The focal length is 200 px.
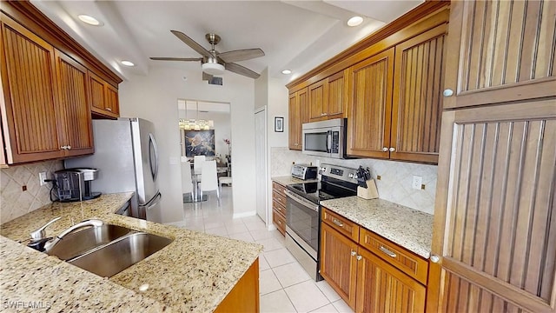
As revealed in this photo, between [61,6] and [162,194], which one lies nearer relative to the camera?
[61,6]

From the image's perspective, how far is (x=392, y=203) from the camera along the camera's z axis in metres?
1.92

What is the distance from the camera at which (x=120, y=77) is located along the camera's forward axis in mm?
2922

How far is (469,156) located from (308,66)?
2.25m

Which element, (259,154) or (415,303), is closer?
(415,303)

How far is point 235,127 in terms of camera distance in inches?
149

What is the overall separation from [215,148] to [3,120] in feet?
22.1

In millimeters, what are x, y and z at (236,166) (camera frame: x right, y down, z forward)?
(-782, 189, 3859)

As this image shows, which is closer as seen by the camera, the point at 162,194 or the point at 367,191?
the point at 367,191

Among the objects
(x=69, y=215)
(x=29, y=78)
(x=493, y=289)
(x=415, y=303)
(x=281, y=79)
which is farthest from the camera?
(x=281, y=79)

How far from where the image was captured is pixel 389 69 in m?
1.60

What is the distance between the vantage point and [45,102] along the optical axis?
1.56 m

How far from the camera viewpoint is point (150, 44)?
248 cm

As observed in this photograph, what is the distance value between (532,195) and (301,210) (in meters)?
1.81

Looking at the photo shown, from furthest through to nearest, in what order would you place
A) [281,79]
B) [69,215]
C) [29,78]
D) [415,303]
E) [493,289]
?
[281,79] → [69,215] → [29,78] → [415,303] → [493,289]

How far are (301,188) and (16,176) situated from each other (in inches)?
102

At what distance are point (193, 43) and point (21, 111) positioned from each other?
4.21ft

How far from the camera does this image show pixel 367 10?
55.4 inches

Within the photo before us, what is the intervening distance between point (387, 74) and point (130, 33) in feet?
8.61

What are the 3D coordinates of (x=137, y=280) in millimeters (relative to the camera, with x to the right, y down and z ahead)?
(-580, 512, 842)

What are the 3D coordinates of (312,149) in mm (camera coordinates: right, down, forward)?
(436, -83, 2590)

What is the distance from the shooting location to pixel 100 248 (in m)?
1.26

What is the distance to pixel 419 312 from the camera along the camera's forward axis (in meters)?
1.18
